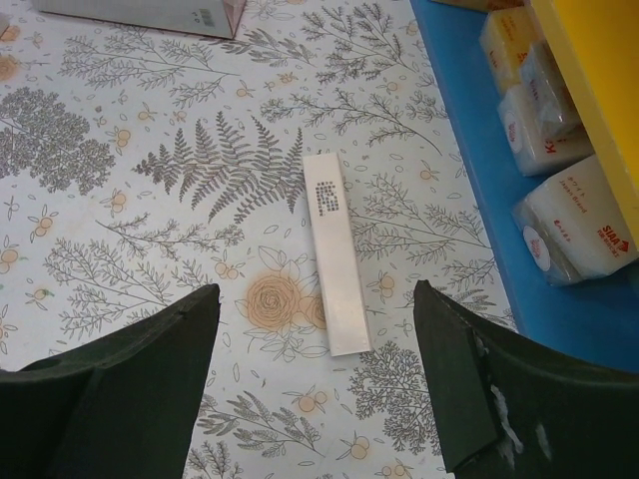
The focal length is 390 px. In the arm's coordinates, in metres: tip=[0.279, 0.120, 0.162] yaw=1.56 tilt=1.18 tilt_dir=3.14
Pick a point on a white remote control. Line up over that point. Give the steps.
White remote control: at (344, 311)
Going straight down, the gripper lands at: (320, 329)
Offset right in the image ~ 0.017 m
Offset up in the image ~ 0.010 m
Image right, in the arm's axes = (cos(yaw), sin(yaw)) = (cos(1.56), sin(1.56)) = (0.011, 1.000)
Image up, in the arm's axes = (-sin(yaw), cos(yaw)) = (-1.000, 0.011)
Move = offset right * image right + offset up * image up = 0.017 * (0.011, 1.000) + 0.010 * (-1.000, 0.011) = (-0.010, 0.017) m
New position = tip + move = (0.279, 0.120) + (-0.010, 0.017) = (0.269, 0.137) m
Distance to move = sqrt((-0.010)**2 + 0.017**2) = 0.01972 m
Lined up to begin with (within 0.02 m)? 0.01972 < 0.02, so yes
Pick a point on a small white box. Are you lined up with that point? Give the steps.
Small white box: at (203, 17)
Going straight down, the gripper lands at: (320, 329)
Offset right in the image ~ -0.104 m
Offset up in the image ~ 0.265 m
Image right, in the arm's axes = (cos(yaw), sin(yaw)) = (cos(1.56), sin(1.56)) = (0.011, 1.000)
Image up, in the arm's axes = (-sin(yaw), cos(yaw)) = (-1.000, 0.011)
Move = offset right * image right + offset up * image up = -0.104 * (0.011, 1.000) + 0.265 * (-1.000, 0.011) = (-0.266, -0.101) m
New position = tip + move = (0.279, 0.120) + (-0.266, -0.101) = (0.013, 0.019) m
Distance to move = sqrt((-0.266)**2 + (-0.101)**2) = 0.285 m
Lined up (within 0.02 m)? 0.285 >= 0.02, so no
